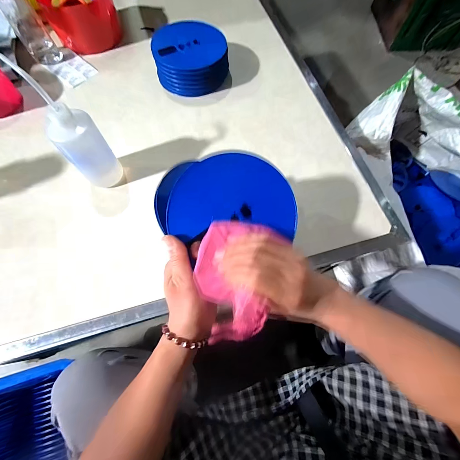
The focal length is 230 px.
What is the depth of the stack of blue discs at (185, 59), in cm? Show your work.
Edges: (153, 58), (228, 58)
True size ≈ 18.4 cm
Apparent size = 228 − 153 = 75 px
Distance = focal length × true size ÷ apparent size = 230 × 18.4 ÷ 75 = 56.4 cm
